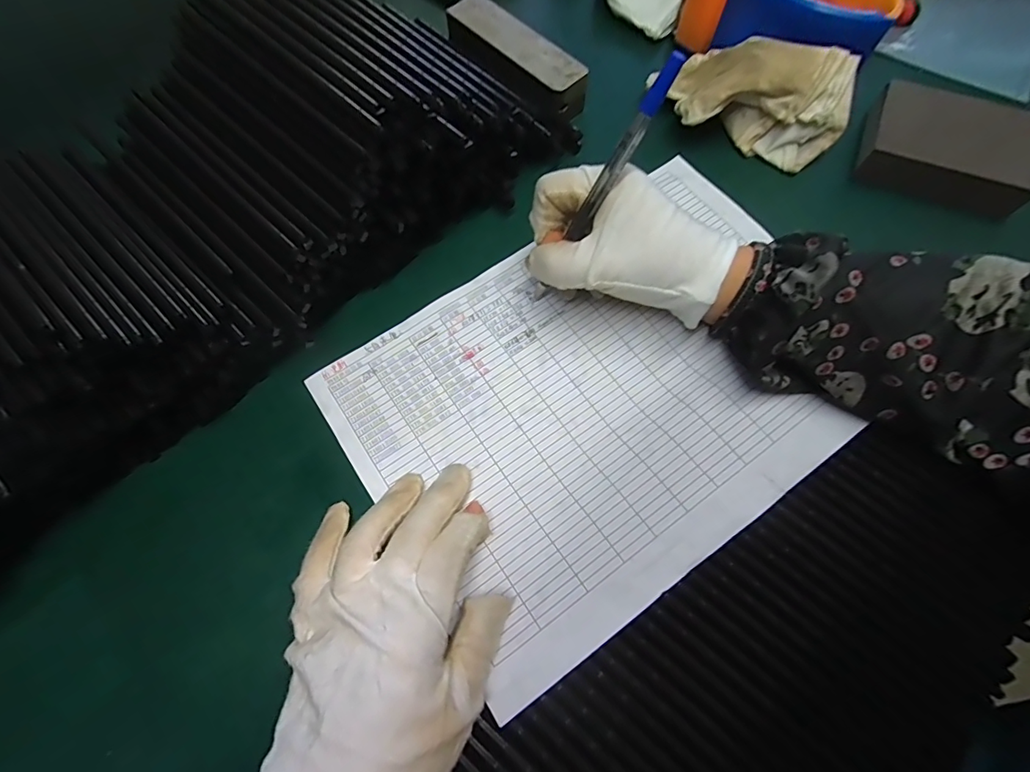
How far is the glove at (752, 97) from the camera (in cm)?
32.2
